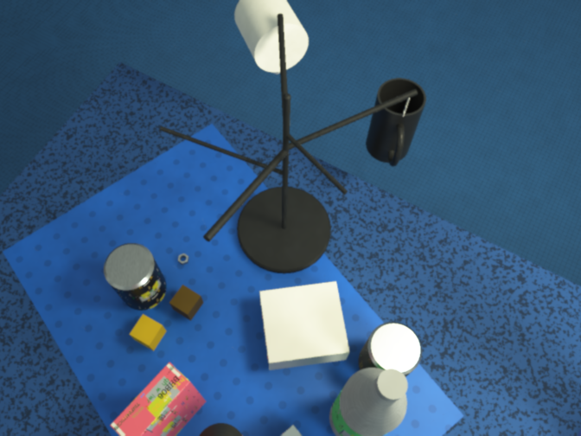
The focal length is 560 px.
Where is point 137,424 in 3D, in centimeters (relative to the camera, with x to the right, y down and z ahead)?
(-18.2, 24.4, 66.2)

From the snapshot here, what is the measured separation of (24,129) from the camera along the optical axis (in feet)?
5.973

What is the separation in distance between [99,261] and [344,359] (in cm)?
43.2

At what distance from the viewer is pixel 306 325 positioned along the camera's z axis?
837 mm

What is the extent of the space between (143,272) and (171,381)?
0.187m

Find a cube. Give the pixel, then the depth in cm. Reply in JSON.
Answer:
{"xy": [186, 302], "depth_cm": 86.9}

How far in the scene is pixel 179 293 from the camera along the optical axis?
875 millimetres

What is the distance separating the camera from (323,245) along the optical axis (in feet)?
3.082

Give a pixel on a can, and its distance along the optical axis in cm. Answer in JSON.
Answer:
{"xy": [135, 276], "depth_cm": 80.8}

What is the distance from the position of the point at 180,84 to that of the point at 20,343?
122.9 cm

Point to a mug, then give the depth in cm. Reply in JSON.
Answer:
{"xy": [394, 123], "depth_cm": 79.0}

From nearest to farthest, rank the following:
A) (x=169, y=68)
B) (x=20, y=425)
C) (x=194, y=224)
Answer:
1. (x=20, y=425)
2. (x=194, y=224)
3. (x=169, y=68)

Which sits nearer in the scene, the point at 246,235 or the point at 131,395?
the point at 131,395

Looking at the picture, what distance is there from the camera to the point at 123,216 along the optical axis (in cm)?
97.0

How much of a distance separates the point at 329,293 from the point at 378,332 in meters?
0.109

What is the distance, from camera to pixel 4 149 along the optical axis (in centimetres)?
178.6

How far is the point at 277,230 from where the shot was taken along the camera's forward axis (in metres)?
0.949

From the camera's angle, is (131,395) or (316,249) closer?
(131,395)

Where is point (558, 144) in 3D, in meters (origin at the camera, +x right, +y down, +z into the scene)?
(0.860, -0.234, 1.833)

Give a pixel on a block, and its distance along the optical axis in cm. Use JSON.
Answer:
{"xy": [148, 332], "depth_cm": 84.7}

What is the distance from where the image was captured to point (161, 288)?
0.877 meters
